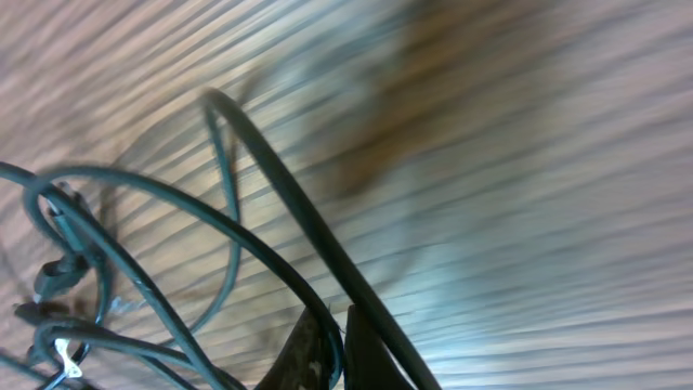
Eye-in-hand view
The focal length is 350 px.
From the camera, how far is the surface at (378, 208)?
around 11.7 centimetres
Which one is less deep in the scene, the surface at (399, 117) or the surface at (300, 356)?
the surface at (300, 356)
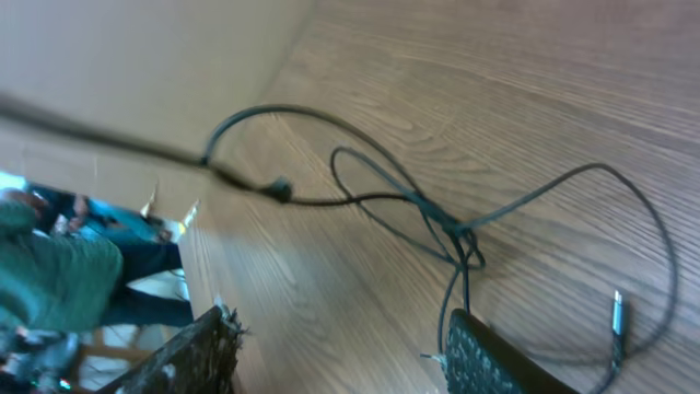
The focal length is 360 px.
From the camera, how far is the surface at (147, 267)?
around 173.6 centimetres
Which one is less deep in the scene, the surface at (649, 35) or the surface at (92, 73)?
the surface at (649, 35)
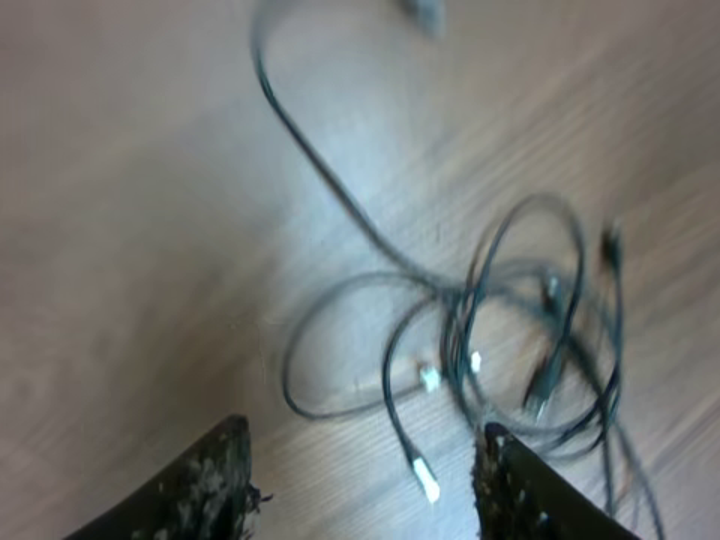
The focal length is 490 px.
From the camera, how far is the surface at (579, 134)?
around 36.2 centimetres
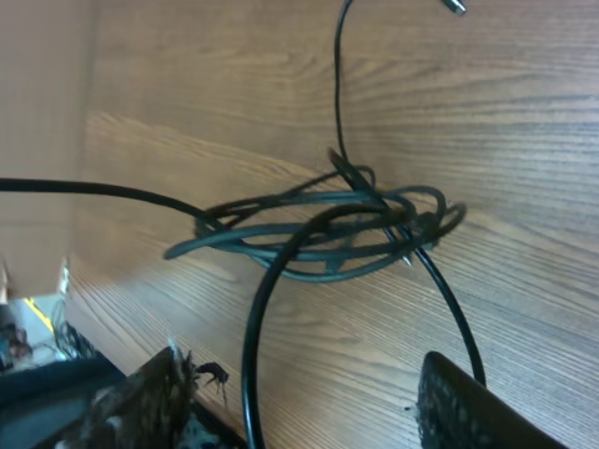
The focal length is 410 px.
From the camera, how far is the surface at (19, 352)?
around 306.9 centimetres
